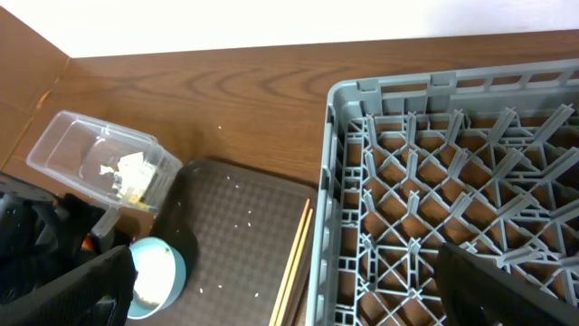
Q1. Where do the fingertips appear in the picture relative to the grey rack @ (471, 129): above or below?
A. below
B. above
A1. A

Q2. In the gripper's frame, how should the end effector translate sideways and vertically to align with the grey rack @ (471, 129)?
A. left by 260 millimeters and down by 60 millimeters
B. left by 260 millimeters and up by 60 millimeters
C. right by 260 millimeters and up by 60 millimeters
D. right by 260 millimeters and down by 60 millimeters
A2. D

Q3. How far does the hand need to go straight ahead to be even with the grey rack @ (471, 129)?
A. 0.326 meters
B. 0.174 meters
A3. A

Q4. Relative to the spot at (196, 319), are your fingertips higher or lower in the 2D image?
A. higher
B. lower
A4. A

